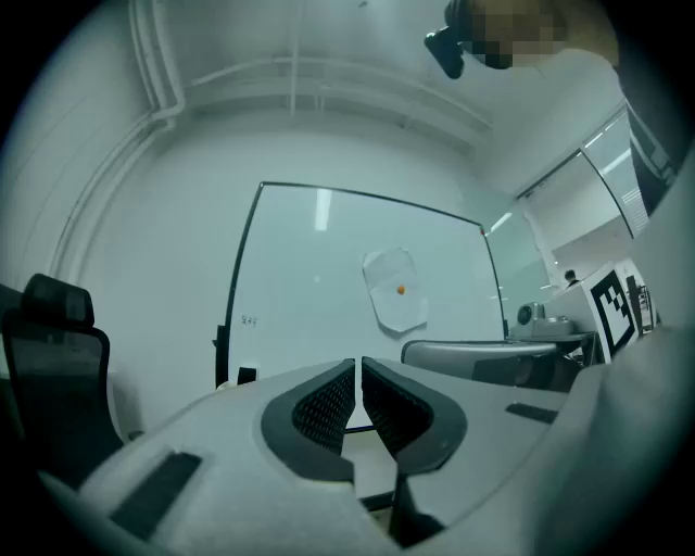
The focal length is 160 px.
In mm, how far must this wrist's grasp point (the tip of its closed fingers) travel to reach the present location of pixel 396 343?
460

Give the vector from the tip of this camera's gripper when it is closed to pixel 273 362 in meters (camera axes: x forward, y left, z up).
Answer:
(0.316, 0.242, -0.195)

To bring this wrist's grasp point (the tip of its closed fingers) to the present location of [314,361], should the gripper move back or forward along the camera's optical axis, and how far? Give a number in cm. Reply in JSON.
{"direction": "forward", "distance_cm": 34.1}

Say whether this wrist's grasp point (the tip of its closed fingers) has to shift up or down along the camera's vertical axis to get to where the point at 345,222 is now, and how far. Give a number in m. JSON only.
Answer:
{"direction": "up", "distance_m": 0.268}

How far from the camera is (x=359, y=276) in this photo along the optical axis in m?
0.556

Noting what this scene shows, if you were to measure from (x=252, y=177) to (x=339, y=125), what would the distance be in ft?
3.340

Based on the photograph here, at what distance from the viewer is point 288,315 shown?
0.474 meters

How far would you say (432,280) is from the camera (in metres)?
0.616

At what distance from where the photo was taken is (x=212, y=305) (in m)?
0.427

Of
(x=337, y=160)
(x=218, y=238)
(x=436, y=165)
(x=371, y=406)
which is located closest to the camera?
(x=371, y=406)

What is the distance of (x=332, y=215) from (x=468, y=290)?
0.668 m

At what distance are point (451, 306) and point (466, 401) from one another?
65.7cm

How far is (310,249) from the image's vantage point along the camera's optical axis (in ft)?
1.796

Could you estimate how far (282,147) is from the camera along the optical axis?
1033 mm

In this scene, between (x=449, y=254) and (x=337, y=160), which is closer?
(x=449, y=254)

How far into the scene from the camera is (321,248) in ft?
1.828

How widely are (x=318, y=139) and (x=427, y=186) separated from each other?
0.960 meters

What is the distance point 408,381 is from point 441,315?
0.602 m

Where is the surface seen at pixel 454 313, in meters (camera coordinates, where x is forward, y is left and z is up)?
(0.597, -0.414, -0.143)

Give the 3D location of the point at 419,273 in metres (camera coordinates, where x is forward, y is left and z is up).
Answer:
(0.612, -0.262, 0.019)

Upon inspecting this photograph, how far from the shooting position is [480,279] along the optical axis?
0.685m

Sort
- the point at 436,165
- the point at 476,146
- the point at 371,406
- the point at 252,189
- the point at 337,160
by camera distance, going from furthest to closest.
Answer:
the point at 476,146, the point at 436,165, the point at 337,160, the point at 252,189, the point at 371,406

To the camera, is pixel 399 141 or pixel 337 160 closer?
pixel 337 160

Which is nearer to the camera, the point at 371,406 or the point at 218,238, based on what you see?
the point at 371,406

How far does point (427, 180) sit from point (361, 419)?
148.1cm

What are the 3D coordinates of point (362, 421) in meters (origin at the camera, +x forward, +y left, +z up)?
(0.416, -0.030, -0.451)

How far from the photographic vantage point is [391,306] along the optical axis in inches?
21.45
